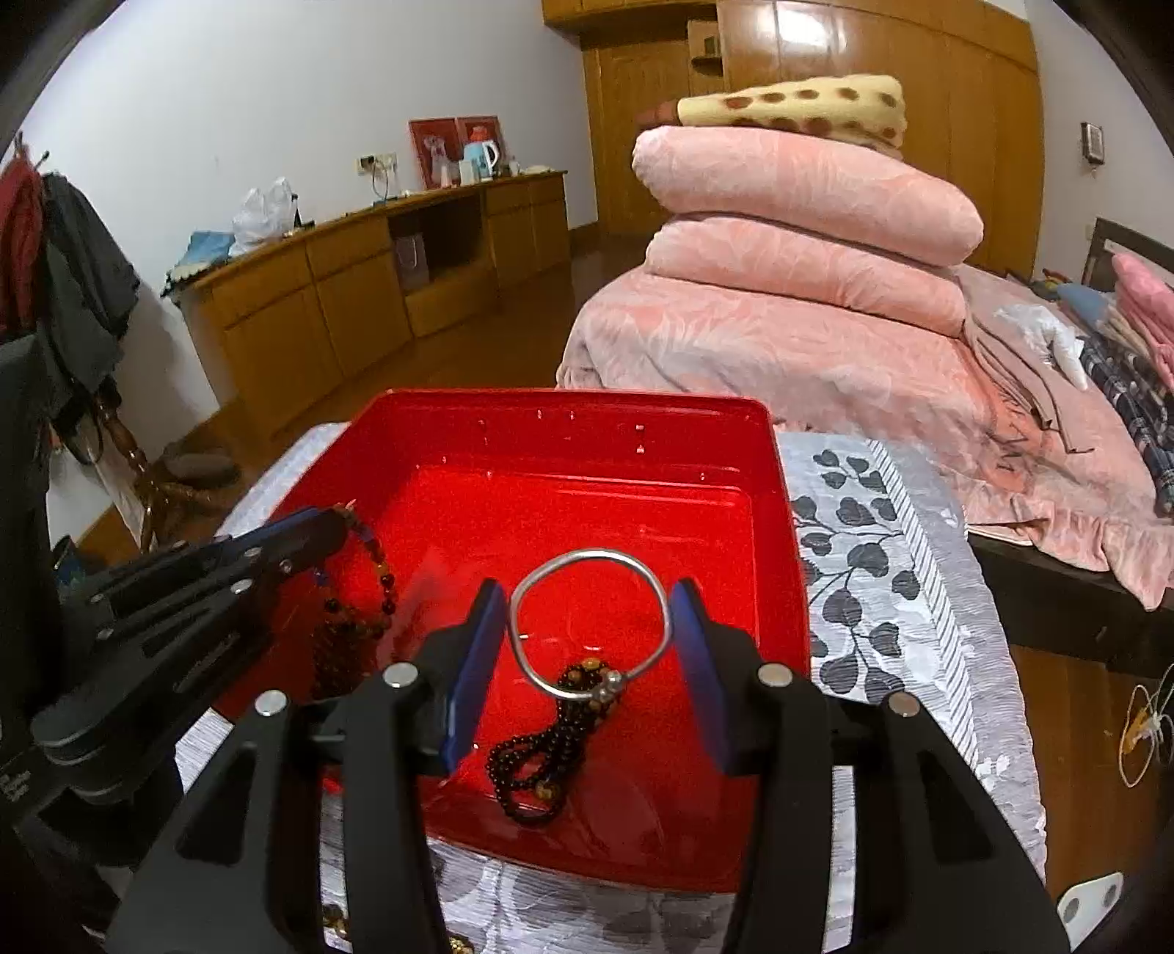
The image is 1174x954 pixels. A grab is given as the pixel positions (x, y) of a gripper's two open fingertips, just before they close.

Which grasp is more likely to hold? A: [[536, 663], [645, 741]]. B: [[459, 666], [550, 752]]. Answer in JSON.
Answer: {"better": "A", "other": "slips"}

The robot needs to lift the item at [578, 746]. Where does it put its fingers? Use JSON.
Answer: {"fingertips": [[525, 691], [605, 744]]}

